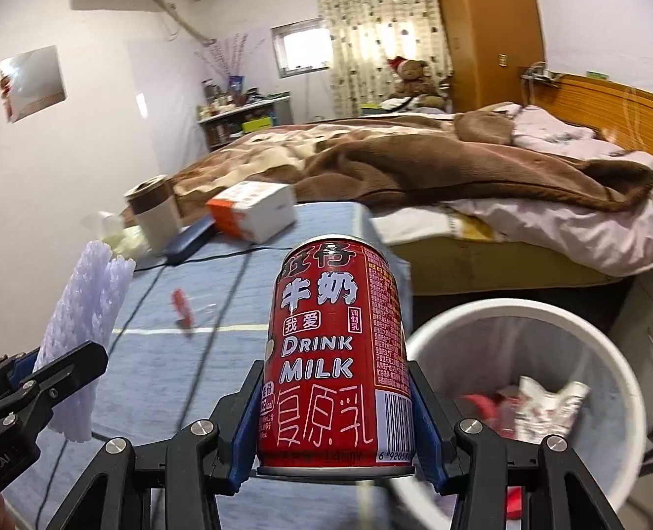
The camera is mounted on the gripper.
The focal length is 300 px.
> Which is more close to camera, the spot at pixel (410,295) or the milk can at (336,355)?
milk can at (336,355)
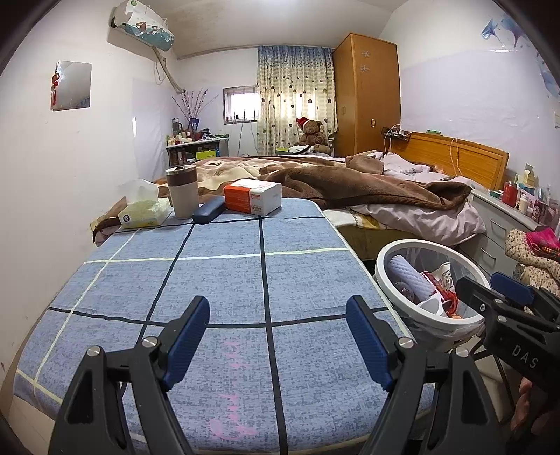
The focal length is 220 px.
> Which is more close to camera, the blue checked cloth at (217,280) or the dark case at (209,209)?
blue checked cloth
